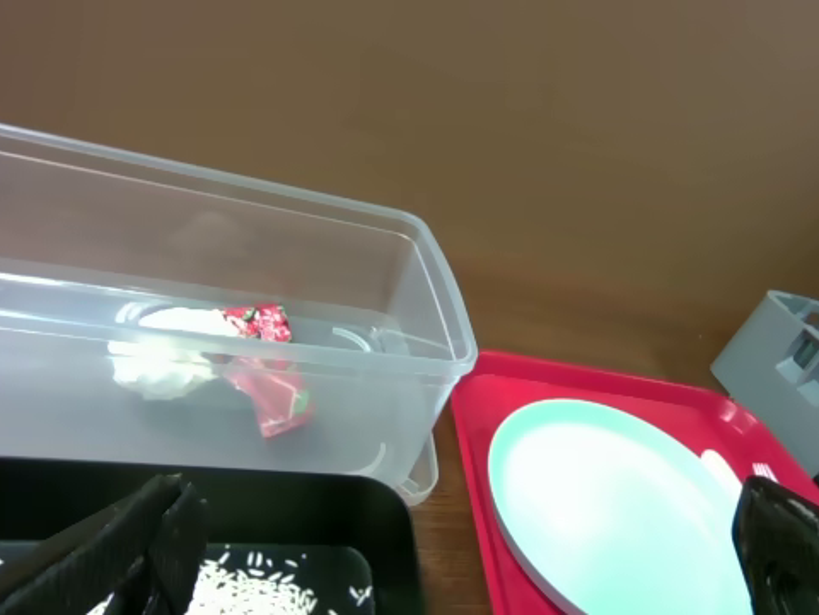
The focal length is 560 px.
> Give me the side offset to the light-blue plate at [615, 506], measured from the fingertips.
Lining my fingers up with the light-blue plate takes a sideways move of 0.095 meters to the right.
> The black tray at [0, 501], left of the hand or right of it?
Compared with the jaws, the black tray is off to the left.
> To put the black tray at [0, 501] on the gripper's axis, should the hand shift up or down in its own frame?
In the end effector's frame, pointing straight at the black tray at [0, 501] requires the gripper to move down.
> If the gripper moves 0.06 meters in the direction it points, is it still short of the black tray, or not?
Yes
